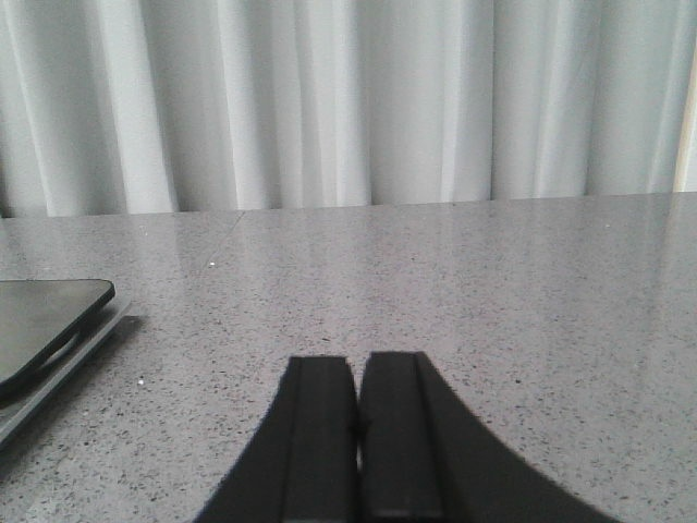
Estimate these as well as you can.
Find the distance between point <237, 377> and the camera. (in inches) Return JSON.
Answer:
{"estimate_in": 12.9}
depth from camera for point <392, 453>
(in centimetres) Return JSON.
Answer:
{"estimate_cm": 8.0}
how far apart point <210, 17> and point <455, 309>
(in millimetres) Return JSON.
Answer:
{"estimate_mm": 489}
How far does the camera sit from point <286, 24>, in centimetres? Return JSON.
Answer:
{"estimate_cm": 66.9}
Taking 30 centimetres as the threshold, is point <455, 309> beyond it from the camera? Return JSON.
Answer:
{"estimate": true}
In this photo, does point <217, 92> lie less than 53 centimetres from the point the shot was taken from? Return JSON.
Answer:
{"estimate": false}
